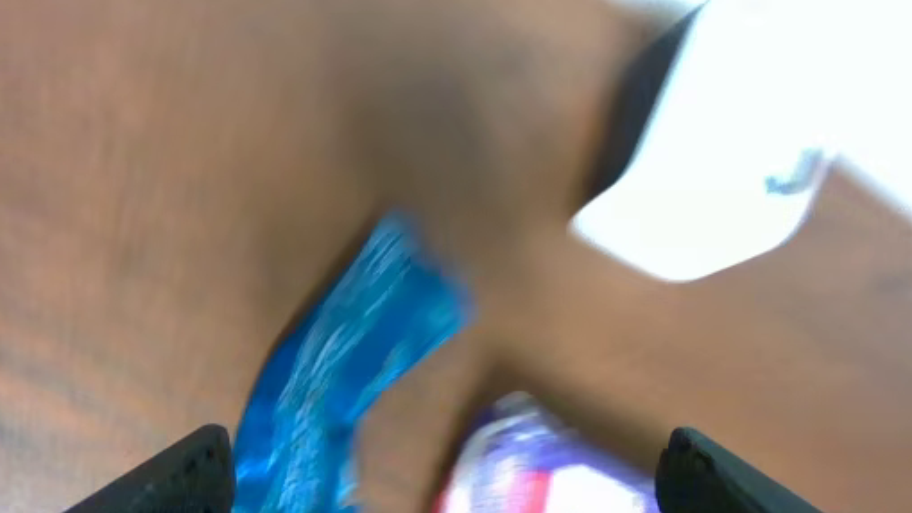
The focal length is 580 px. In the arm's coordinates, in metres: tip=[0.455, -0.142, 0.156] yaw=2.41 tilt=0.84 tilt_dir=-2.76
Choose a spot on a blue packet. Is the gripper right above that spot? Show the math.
Blue packet: pixel (389, 314)
Where the gripper would land: (259, 434)
Error right in the image ≈ 0.056 m
Error up in the image ≈ 0.054 m
Image right, in the arm's axes = (cos(yaw), sin(yaw)) = (cos(2.41), sin(2.41)) = (-0.744, 0.668)
Image up, in the arm's axes = (-sin(yaw), cos(yaw)) = (-0.668, -0.744)
Move = error right × image right + error up × image up = 0.056 × (-0.744, 0.668) + 0.054 × (-0.668, -0.744) = (-0.078, -0.003) m
New position = tip + move = (0.455, -0.142) + (-0.078, -0.003) = (0.377, -0.145) m
Length of the move = √((-0.078)² + (-0.003)²) = 0.078 m
Lined up (within 0.02 m)? 0.078 ≥ 0.02, so no
